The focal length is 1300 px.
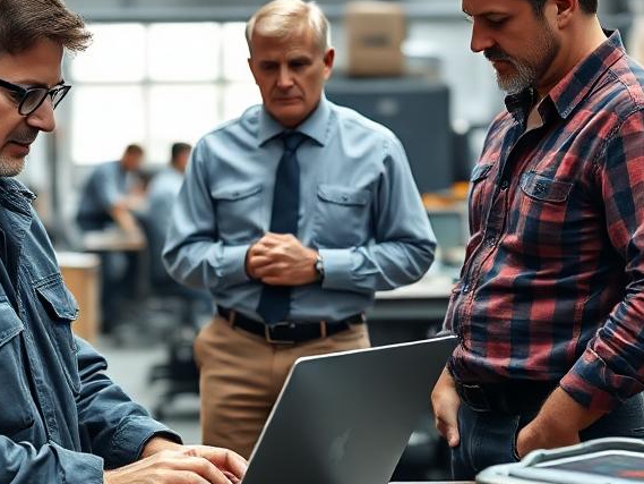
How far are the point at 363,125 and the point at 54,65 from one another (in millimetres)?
1488

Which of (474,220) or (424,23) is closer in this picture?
(474,220)

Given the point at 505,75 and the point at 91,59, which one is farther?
the point at 91,59

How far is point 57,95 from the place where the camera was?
158cm

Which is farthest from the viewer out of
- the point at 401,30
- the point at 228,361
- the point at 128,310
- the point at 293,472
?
the point at 128,310

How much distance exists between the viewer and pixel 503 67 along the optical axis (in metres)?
1.95

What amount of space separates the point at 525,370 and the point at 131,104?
11973mm

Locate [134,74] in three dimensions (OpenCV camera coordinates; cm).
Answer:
(-195, -174, 1346)

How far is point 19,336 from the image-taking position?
5.16 feet

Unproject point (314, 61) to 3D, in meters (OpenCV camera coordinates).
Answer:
(-0.02, -0.40, 2.86)

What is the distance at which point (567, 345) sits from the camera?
1.84 m

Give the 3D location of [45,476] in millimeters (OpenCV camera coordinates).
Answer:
(-310, 263, 1442)

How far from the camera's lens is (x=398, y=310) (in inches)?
170

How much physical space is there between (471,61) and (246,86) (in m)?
2.35

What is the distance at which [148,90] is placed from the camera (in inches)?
531

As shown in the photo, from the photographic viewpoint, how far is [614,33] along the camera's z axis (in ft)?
6.49

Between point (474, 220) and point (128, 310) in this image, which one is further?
point (128, 310)

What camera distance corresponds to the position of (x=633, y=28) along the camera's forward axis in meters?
10.2

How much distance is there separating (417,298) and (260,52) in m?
1.64

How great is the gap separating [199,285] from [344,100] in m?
2.65

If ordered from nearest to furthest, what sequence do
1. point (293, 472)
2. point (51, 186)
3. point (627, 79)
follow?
point (293, 472) → point (627, 79) → point (51, 186)

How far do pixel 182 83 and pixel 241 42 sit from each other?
0.88m

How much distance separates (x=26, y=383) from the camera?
1.57 meters
